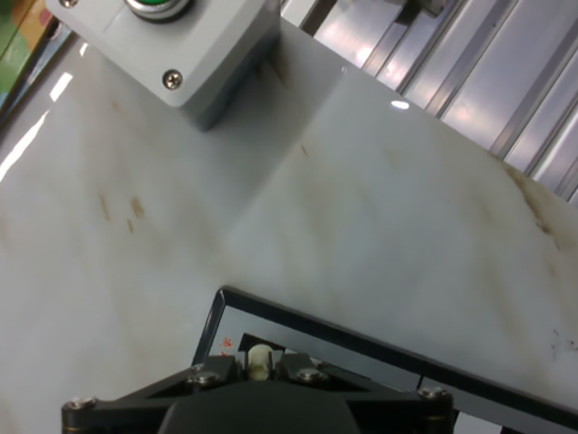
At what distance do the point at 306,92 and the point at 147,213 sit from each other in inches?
4.18

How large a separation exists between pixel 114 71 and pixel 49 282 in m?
0.117

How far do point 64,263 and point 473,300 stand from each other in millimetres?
217

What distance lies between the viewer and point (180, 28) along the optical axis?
8.33 inches

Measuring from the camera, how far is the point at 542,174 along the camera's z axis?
0.958ft

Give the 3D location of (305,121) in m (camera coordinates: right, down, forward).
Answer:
(0.009, -0.051, 0.288)

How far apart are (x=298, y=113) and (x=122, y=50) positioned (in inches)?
4.09

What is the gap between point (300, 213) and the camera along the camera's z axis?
288mm

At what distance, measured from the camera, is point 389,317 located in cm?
28.9

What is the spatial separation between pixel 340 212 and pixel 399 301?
0.056 metres

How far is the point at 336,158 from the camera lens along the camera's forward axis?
0.288 metres

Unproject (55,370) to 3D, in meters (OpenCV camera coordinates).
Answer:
(-0.124, 0.082, 0.288)

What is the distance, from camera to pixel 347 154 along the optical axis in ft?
0.945

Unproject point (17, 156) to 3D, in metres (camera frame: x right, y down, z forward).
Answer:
(-0.145, -0.032, 0.286)

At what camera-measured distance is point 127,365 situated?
28.8cm

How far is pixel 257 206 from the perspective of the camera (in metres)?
0.288

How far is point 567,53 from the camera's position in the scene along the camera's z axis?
292 millimetres

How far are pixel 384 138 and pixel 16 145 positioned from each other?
196 mm
